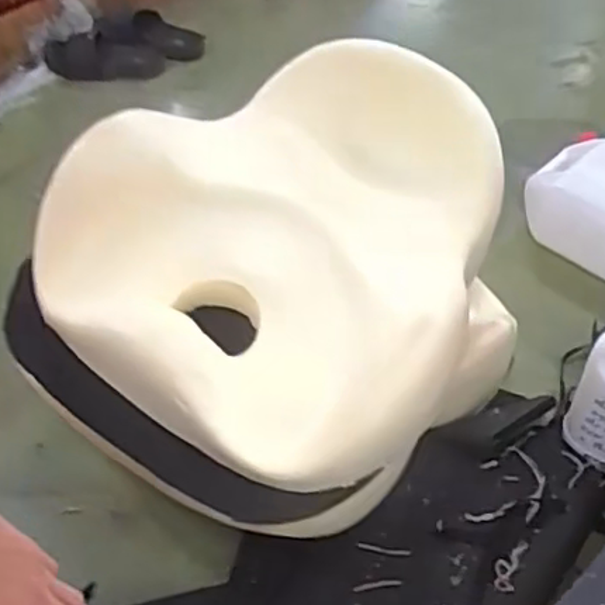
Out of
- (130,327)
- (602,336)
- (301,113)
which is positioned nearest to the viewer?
(130,327)

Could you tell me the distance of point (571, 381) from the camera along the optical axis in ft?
4.400

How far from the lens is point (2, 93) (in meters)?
2.016

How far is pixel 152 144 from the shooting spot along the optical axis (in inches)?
46.62

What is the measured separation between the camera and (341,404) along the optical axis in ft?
3.160

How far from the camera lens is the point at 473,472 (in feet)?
3.945

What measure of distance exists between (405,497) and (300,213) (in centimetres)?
43.0

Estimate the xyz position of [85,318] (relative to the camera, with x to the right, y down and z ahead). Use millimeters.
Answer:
(-277, 22, 1058)

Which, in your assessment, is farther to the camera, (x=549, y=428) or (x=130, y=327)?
(x=549, y=428)

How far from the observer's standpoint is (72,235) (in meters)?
1.123

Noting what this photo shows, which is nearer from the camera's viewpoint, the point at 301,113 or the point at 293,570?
the point at 293,570

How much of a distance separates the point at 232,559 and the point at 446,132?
67.3 cm

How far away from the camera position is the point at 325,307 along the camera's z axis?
1095mm

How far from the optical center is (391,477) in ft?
3.386

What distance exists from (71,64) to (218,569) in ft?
5.011

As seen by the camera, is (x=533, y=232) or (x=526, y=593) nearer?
(x=526, y=593)

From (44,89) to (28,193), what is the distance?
0.267 metres

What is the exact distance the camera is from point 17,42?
203.7 cm

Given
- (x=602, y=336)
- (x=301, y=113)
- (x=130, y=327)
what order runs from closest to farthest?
(x=130, y=327) < (x=602, y=336) < (x=301, y=113)

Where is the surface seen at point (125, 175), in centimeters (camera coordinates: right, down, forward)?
(-24.4, -17.6, 115.9)

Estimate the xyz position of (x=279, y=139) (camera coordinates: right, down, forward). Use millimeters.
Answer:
(-34, -239, 1229)

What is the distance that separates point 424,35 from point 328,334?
1.356 meters

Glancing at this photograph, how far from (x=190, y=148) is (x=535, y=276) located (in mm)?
705
